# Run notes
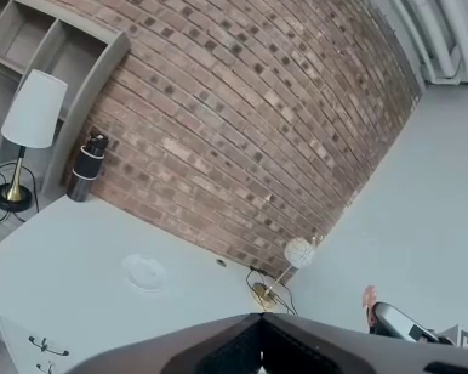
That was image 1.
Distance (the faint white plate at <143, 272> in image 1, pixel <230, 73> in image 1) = 805mm
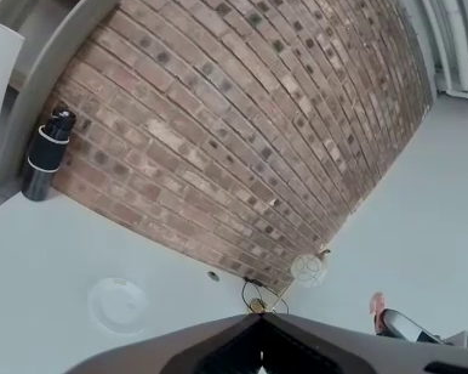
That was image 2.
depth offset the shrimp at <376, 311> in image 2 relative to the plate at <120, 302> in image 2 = -169mm
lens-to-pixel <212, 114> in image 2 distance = 600mm
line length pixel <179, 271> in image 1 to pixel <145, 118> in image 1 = 606mm
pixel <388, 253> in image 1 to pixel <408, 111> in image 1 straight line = 1084mm
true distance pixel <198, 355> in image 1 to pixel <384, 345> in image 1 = 77mm
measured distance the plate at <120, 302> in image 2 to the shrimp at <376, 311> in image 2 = 519mm
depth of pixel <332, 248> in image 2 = 960mm
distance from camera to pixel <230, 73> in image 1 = 734mm
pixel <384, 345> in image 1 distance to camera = 41mm
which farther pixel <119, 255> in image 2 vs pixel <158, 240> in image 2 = Pixel <158, 240> in image 2
